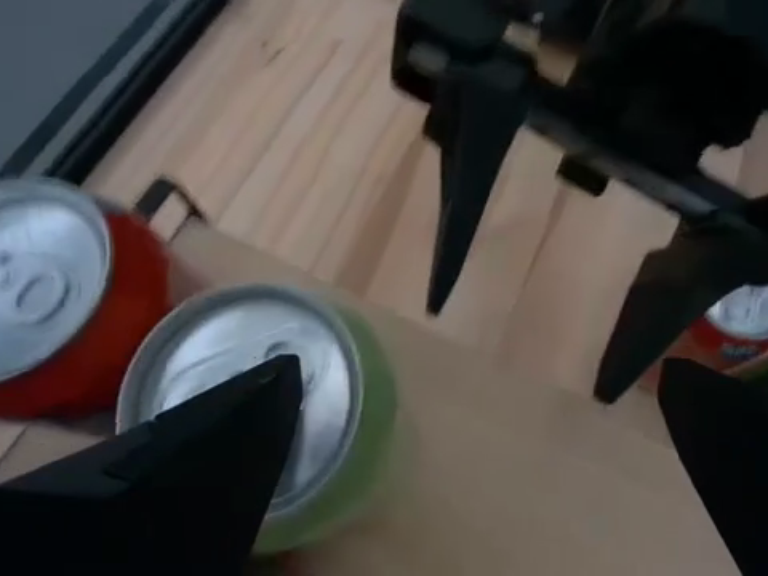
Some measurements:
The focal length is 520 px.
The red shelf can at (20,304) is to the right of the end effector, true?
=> No.
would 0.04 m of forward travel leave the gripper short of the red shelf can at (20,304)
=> No.
